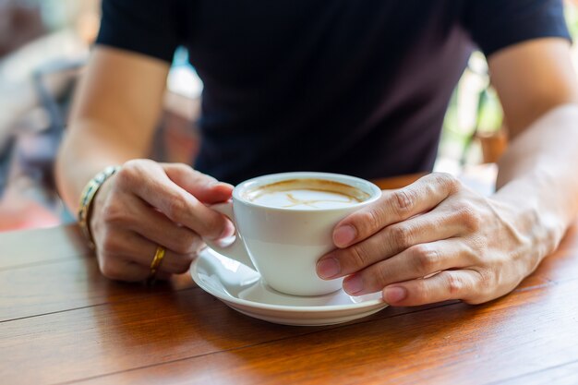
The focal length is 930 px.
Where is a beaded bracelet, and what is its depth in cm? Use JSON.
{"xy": [89, 200], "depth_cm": 71.5}
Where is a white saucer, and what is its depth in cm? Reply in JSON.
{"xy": [273, 301], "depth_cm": 61.4}
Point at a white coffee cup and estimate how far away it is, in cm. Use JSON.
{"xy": [292, 225], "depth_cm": 58.6}
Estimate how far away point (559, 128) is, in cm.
80.3
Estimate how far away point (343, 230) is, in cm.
58.6
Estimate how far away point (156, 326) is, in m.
0.608
